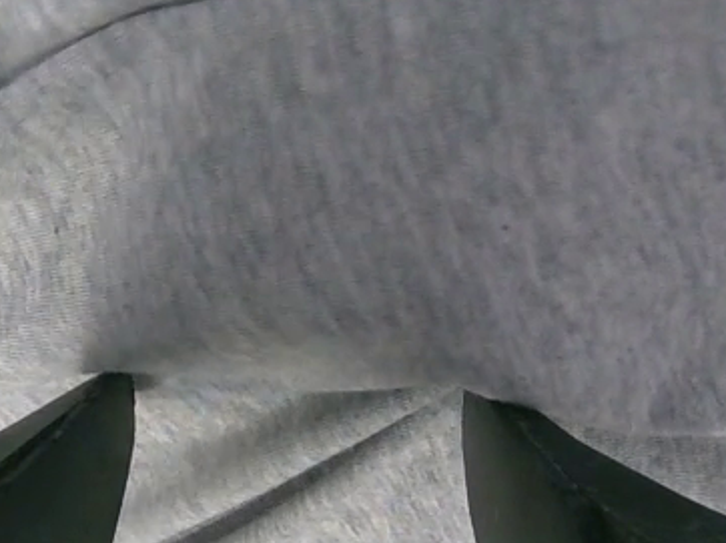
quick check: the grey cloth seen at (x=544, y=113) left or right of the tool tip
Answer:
Right
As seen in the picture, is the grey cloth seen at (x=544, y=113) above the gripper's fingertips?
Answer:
Yes
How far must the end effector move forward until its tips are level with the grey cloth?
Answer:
0.7 centimeters
